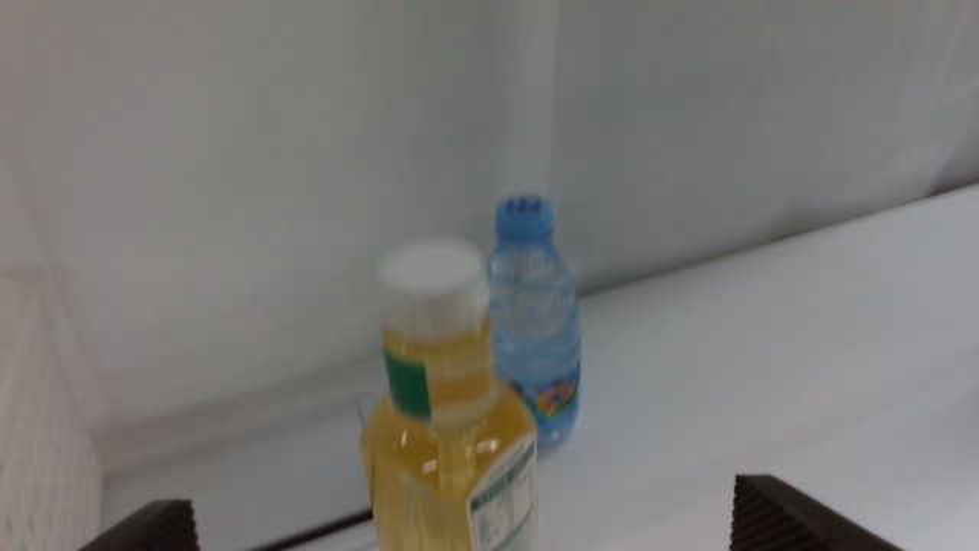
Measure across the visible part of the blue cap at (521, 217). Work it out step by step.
Physical span ≈ 3.0 cm
Opposite edges: (496, 217), (552, 217)
Span in pixels = 552 − 496 = 56 px
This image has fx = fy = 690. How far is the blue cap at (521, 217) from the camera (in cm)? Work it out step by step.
Depth = focal length × physical span / span in pixels = 690 × 3.0 / 56 = 37.0 cm
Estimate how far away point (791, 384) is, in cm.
44.6
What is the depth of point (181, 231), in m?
0.389
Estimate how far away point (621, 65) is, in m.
0.443
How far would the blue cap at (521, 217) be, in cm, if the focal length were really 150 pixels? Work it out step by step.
Depth = focal length × physical span / span in pixels = 150 × 3.0 / 56 = 8.0 cm
